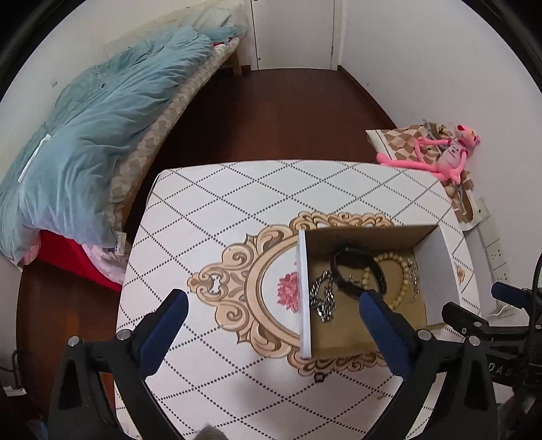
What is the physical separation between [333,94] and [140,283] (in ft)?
5.783

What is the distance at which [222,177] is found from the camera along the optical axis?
13.25 inches

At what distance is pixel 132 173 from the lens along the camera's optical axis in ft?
1.350

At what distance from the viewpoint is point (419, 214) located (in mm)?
282

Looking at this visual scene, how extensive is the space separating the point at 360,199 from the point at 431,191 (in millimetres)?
164

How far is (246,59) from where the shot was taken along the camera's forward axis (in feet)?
5.308

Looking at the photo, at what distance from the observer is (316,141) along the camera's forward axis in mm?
1055

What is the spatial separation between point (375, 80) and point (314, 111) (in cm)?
57.2

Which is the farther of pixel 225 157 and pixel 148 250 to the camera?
pixel 225 157

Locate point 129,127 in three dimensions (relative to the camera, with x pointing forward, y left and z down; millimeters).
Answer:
(365, 341, -245)

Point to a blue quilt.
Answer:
(102, 135)

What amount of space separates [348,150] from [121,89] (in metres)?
1.065

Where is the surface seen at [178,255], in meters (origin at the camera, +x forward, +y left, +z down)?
(0.269, 0.133, 0.036)

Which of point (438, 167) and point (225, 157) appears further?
point (225, 157)

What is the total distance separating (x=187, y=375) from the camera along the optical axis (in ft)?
0.621

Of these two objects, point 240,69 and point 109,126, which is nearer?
point 109,126

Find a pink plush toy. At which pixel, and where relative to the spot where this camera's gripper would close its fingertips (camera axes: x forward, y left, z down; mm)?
[440, 152], offset (473, -694, -352)

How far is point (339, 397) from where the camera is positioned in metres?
0.171

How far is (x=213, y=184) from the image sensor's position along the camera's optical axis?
32.9cm
